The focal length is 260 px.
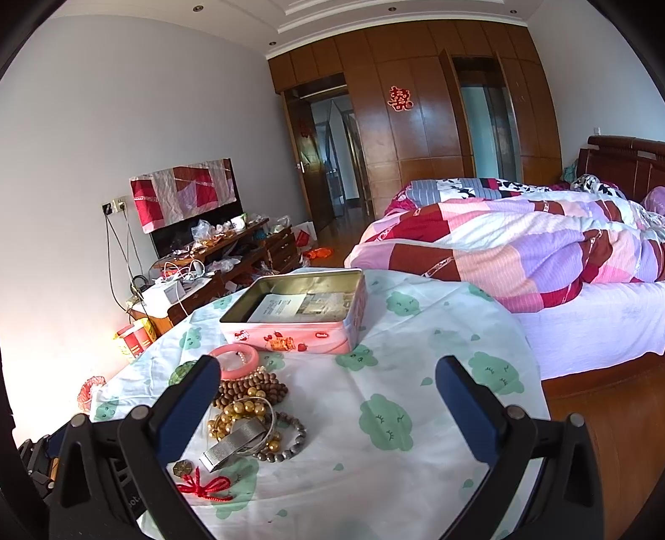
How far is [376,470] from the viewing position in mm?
157

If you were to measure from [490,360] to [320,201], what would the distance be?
3633mm

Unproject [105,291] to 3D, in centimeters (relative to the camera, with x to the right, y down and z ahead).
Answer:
(-131.1, 10.2, 105.2)

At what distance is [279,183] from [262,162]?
0.357 meters

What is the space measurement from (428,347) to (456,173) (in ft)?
9.666

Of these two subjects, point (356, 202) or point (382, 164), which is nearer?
point (382, 164)

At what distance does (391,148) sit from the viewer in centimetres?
276.6

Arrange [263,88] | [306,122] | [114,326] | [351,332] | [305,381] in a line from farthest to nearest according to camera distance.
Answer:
1. [306,122]
2. [263,88]
3. [114,326]
4. [351,332]
5. [305,381]

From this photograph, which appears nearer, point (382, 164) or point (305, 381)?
point (305, 381)

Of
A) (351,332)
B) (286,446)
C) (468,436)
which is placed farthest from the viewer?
(351,332)

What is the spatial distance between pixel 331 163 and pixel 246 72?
2173 mm

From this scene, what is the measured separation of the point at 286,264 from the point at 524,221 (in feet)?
6.098

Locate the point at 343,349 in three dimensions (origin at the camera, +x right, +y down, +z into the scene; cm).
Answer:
(1.4, 9.8, 30.8)

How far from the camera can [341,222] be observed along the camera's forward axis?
12.685 feet

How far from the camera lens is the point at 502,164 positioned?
2.750 meters

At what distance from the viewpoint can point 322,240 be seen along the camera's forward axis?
3146mm

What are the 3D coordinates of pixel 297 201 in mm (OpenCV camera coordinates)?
(-438, -877, 3192)

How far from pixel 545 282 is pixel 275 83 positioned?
373.6 centimetres

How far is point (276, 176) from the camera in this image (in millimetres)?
2771

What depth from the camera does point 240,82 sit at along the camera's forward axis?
2175 mm

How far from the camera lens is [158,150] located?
1381 millimetres

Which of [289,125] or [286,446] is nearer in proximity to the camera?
[286,446]

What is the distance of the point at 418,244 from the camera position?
2.247 feet
